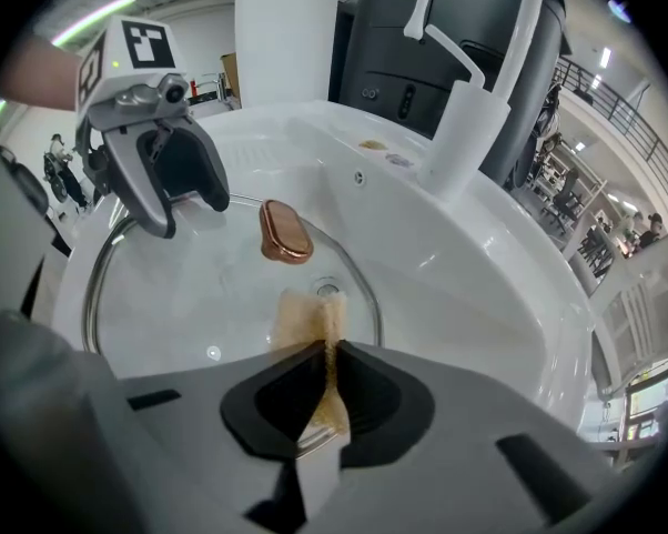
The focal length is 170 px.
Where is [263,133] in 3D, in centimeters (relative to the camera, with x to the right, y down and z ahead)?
(-17.2, -32.4, 31.8)

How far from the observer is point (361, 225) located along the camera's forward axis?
0.25 meters

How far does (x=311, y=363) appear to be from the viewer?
0.09m

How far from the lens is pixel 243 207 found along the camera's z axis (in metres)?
0.28

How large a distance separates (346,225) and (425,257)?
0.15 metres

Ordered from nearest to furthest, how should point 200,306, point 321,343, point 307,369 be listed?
point 307,369
point 321,343
point 200,306

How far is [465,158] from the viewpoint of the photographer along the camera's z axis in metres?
0.11

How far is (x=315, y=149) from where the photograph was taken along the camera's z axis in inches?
11.03

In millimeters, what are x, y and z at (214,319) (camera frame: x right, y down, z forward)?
(-181, 82, 217)

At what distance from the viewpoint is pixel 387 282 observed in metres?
0.24

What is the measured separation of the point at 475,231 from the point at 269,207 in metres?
0.20

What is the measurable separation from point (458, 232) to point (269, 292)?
0.864 feet

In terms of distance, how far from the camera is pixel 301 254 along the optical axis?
116 mm

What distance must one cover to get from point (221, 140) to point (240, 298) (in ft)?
1.19

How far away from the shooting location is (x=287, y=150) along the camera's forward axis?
296 mm

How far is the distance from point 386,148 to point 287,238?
22.3 centimetres

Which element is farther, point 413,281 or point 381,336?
point 381,336

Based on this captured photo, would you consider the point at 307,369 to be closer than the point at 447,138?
Yes

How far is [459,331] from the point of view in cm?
15.2

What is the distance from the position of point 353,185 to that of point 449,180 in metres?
0.14

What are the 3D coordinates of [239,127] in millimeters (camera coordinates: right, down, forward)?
(-226, -332, 289)

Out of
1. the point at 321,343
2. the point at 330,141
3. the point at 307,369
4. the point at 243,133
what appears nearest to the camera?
the point at 307,369

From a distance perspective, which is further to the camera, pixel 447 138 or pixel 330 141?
pixel 330 141
